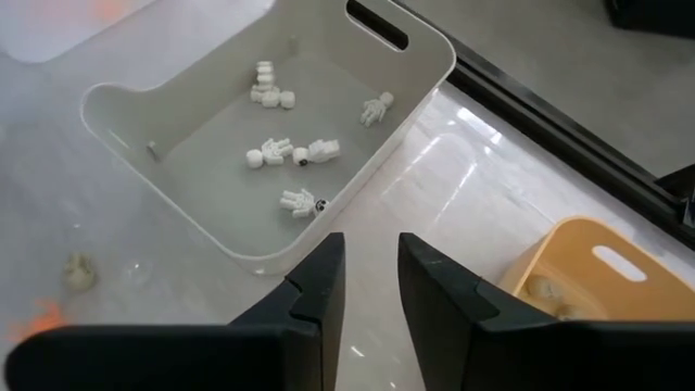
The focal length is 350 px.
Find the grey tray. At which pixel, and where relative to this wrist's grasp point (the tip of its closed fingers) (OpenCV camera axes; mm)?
[206,206], offset (-106, -9, 136)

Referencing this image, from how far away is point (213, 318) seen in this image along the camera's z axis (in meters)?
0.219

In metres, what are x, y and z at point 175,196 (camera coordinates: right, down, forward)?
(-0.118, 0.002, 0.245)

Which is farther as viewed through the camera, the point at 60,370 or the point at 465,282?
the point at 465,282

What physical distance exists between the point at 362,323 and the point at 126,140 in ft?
0.605

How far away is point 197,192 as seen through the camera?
248mm

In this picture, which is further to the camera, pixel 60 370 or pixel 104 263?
pixel 104 263

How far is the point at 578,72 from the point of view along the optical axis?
5.379 feet

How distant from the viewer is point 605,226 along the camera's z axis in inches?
8.36

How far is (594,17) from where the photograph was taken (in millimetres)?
1830

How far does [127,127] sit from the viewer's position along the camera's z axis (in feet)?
0.690

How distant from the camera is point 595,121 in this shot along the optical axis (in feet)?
4.985

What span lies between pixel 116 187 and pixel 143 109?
2.62 inches

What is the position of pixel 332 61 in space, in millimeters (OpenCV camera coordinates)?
(-10, -115, 308)

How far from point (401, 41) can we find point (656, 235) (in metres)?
0.262

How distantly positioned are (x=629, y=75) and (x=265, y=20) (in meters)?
2.051

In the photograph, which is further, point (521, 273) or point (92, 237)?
point (92, 237)

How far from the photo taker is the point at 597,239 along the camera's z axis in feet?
0.721
